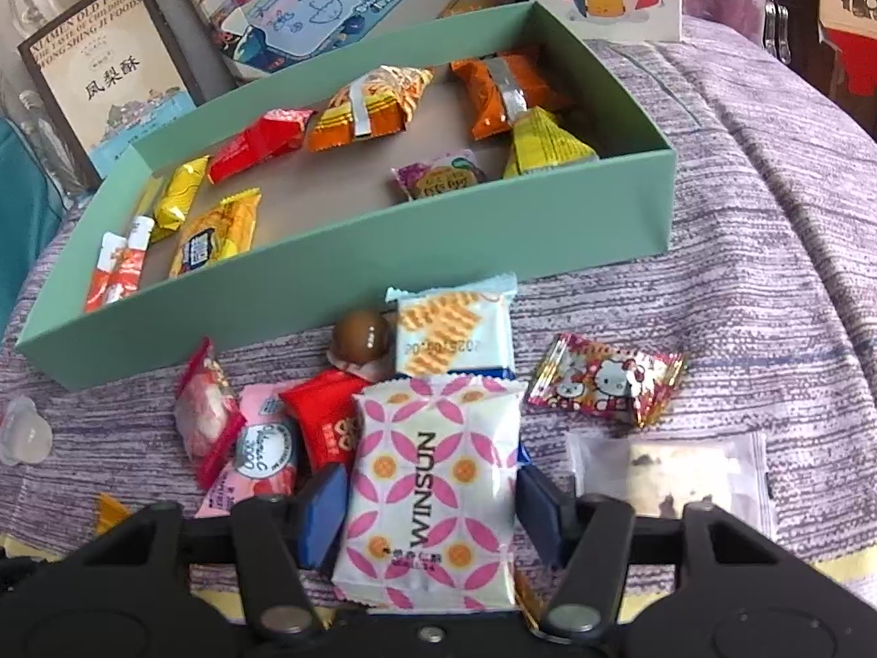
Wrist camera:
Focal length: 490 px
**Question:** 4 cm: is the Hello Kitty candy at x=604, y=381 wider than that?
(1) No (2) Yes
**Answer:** (1)

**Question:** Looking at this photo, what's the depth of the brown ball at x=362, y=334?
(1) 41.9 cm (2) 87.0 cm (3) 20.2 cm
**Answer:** (3)

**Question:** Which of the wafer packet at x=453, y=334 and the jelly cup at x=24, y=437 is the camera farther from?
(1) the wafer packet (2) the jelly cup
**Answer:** (2)

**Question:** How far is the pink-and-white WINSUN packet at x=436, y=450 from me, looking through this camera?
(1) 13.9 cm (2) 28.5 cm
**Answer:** (1)

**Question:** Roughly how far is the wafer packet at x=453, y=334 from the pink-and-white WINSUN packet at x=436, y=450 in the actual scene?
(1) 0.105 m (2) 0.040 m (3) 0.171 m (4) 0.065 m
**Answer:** (4)

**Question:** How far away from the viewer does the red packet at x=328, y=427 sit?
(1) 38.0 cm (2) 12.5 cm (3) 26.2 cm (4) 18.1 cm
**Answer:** (4)

